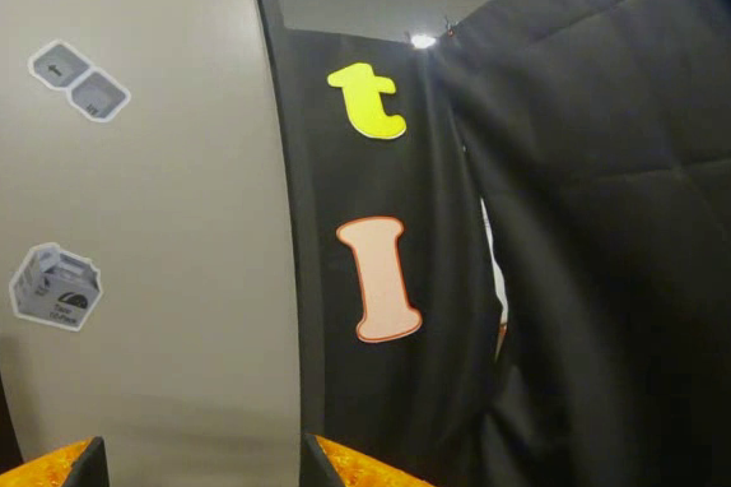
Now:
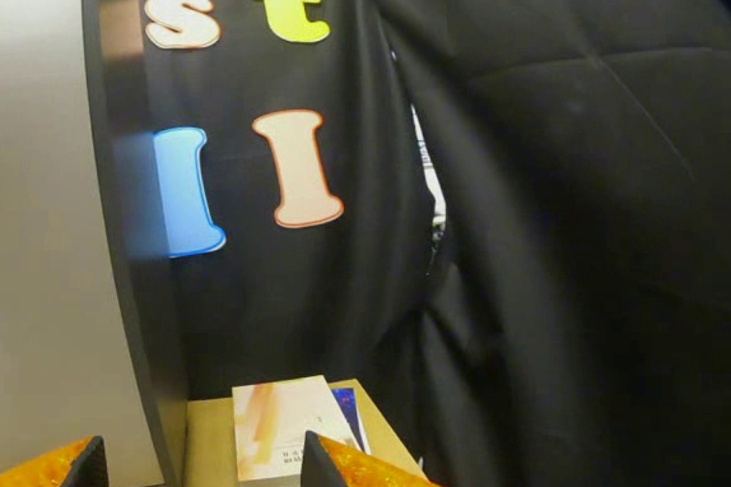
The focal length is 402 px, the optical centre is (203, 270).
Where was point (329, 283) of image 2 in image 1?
[401, 395]
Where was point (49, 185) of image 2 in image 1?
[247, 352]
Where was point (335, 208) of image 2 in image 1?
[414, 321]
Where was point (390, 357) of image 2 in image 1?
[450, 455]
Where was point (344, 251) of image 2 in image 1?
[415, 362]
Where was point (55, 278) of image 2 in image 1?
[237, 458]
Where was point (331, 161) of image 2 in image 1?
[410, 271]
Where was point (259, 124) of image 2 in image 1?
[343, 232]
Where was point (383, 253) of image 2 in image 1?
[453, 362]
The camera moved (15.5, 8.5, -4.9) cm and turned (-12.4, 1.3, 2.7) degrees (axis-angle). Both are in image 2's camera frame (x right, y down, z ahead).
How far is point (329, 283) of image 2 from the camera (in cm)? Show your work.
Same point in image 1: (401, 395)
Lens distortion: too large to triangulate
Depth ≈ 92.9 cm
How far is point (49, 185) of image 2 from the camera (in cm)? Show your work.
Same point in image 1: (247, 352)
Lens distortion: too large to triangulate
Depth ≈ 31.6 cm
